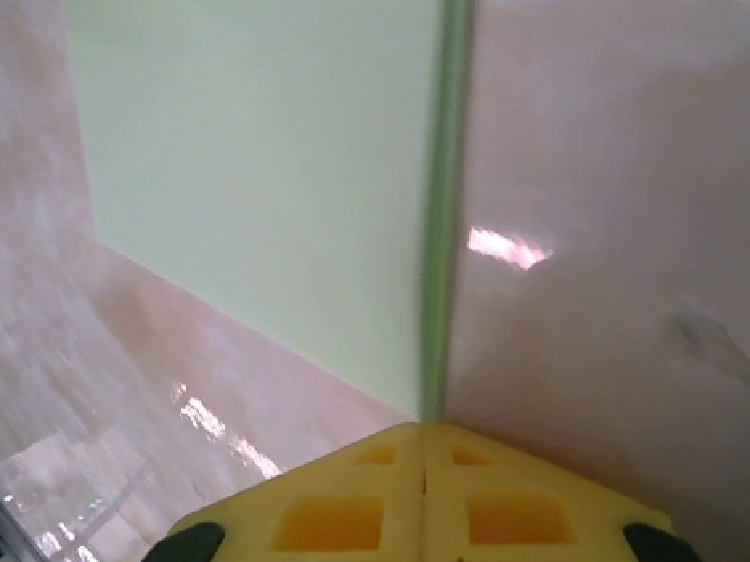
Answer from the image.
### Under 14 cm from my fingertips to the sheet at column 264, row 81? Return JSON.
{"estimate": true}

